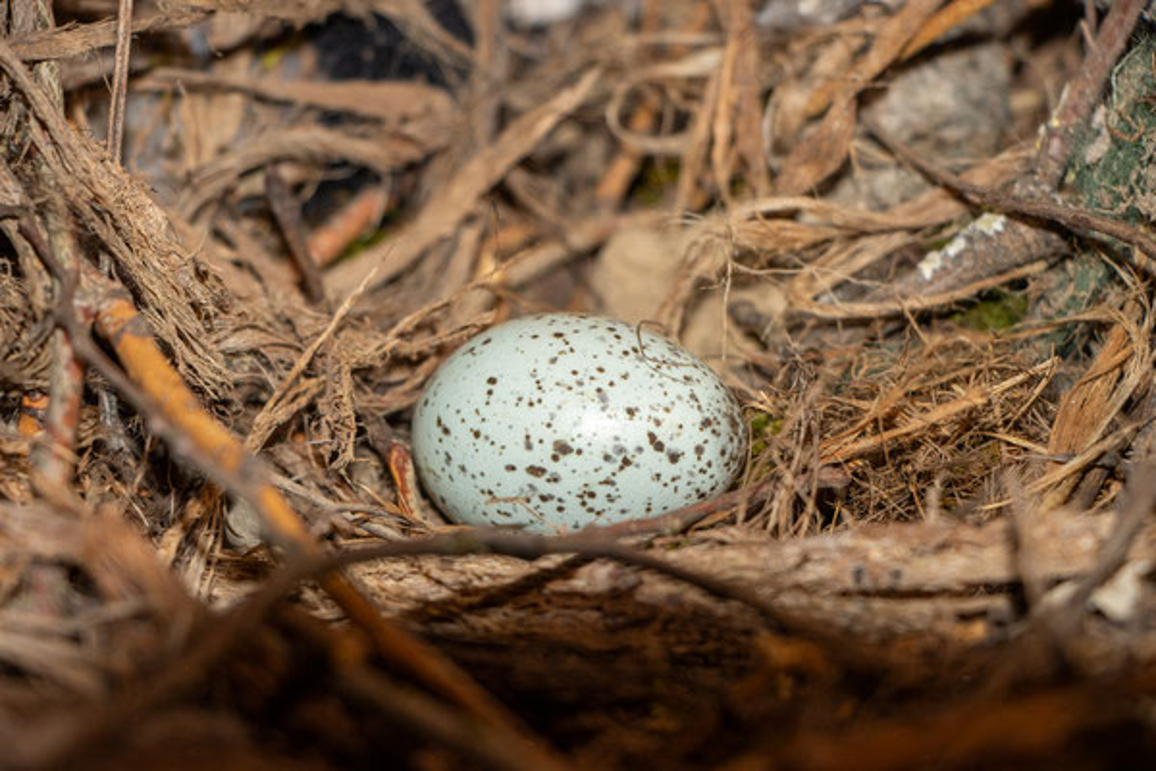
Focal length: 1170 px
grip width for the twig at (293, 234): 2mm
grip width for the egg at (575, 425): 18mm
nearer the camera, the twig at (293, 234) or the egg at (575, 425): the egg
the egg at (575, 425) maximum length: 29mm
